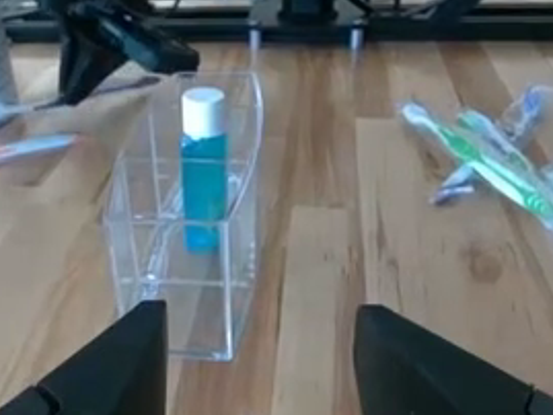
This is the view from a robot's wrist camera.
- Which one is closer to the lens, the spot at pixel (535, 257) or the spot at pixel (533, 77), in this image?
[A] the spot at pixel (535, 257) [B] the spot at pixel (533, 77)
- [A]
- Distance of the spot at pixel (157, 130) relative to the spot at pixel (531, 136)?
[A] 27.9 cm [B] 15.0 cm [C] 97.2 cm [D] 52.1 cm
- [A]
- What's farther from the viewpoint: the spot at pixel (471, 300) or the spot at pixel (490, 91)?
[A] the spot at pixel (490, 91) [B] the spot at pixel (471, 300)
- [A]
